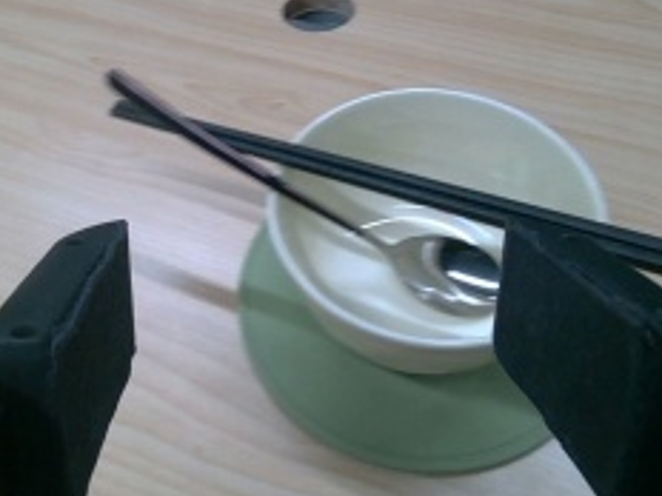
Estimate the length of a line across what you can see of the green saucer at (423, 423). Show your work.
True span ≈ 12.5 cm
Opposite edges: (241, 307), (509, 459)
Span in the image = √((509 − 241)² + (459 − 307)²) = 308 px
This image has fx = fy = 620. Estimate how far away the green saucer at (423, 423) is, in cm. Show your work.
Depth = focal length × true span ÷ span in the image = 620 × 12.5 ÷ 308 = 25.2 cm
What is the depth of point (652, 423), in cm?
6.8
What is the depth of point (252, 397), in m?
0.262
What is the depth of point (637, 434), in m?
0.068
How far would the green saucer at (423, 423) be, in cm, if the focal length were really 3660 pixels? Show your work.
Depth = focal length × true span ÷ span in the image = 3660 × 12.5 ÷ 308 = 148.5 cm
